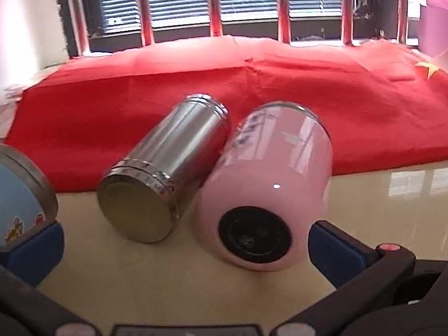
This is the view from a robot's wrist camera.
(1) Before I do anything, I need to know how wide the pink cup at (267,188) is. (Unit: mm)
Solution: about 74 mm
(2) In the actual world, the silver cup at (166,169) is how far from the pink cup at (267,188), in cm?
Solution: about 8.5 cm
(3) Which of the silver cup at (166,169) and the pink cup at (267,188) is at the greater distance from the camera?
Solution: the silver cup
